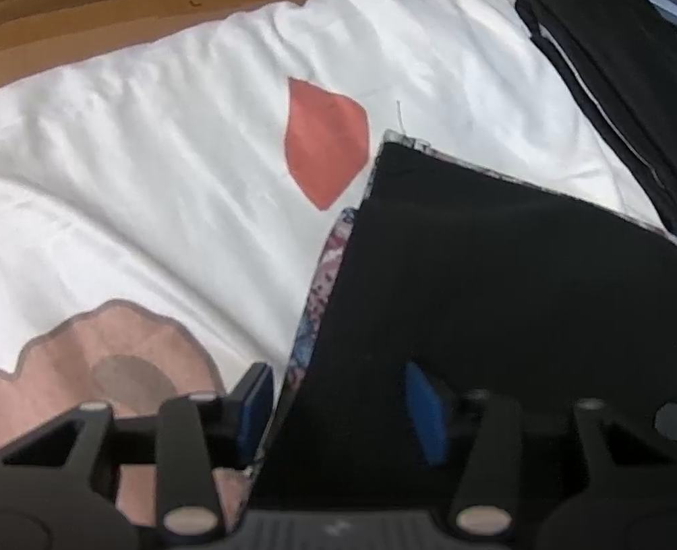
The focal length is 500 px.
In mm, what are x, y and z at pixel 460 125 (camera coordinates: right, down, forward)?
(75, -91, 289)

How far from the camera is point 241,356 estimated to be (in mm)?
190

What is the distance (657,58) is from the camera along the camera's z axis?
35.8cm

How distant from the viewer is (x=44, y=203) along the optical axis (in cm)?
18.6

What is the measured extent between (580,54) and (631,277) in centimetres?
21.4

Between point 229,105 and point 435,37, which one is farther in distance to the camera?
point 435,37

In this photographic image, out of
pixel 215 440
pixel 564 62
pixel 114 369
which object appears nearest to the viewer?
pixel 215 440

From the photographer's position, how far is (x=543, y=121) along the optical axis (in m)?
0.311

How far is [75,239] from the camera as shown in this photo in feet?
0.611

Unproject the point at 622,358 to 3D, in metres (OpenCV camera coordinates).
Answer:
(0.131, 0.040, 0.202)

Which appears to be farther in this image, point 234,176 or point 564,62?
point 564,62

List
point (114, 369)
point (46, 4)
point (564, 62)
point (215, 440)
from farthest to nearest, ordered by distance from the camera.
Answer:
1. point (564, 62)
2. point (46, 4)
3. point (114, 369)
4. point (215, 440)

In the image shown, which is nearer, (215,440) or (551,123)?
(215,440)

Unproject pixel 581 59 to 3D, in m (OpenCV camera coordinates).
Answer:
(0.192, -0.168, 0.334)

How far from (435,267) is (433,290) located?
10 mm

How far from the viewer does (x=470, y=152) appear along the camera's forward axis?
282 mm

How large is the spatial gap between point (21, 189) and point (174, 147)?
76 millimetres

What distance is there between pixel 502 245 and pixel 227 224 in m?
0.120

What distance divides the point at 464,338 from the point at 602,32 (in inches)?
12.65

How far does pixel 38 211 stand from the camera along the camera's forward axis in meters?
0.184

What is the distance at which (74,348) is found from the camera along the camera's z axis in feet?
0.559

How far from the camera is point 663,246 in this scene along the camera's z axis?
24.2 centimetres

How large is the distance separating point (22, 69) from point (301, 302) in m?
0.226
